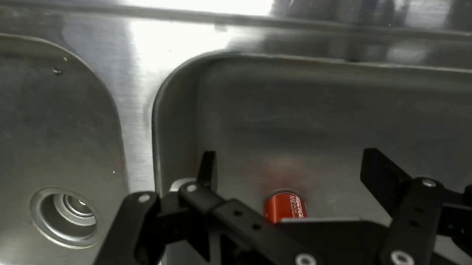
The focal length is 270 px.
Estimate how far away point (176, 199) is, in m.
0.115
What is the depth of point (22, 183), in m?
0.383
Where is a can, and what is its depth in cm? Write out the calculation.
Position in the image: (284, 206)
Endpoints: (264, 209), (304, 202)
Apparent span = sqrt((304 - 264)^2 + (209 - 202)^2) = 41 px
True span: about 5.2 cm
Depth = focal length * true span / apparent span = 270 * 5.2 / 41 = 34.2 cm
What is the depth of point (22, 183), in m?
0.382
